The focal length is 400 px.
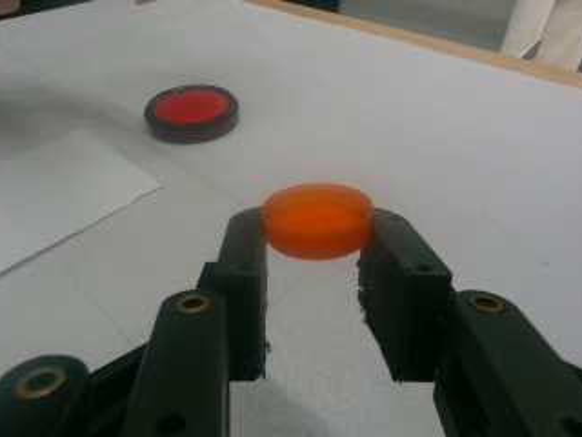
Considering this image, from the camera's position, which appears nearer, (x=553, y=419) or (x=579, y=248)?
(x=553, y=419)

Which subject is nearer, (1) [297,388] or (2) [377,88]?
(1) [297,388]

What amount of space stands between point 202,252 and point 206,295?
0.13 meters

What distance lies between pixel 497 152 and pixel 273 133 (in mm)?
152

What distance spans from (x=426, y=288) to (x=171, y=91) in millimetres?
285

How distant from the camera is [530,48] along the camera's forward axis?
1834 millimetres

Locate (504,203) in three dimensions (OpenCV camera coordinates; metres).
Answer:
(0.122, -0.009, 0.229)

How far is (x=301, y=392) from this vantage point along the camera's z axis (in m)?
0.15

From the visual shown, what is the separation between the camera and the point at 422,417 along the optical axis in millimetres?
142

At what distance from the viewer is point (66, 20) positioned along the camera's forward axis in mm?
475

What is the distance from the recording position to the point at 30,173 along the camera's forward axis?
0.25 metres

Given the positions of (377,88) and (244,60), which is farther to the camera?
(244,60)

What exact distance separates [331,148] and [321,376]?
0.529ft

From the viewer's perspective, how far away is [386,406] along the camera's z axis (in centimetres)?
14.4

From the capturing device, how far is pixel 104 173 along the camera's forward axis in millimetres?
248

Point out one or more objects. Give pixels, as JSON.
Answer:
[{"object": "flat orange disc", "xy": [317, 221]}]

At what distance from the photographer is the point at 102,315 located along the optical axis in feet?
0.56

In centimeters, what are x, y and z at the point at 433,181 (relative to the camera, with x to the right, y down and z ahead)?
(8.7, -2.3, 24.4)
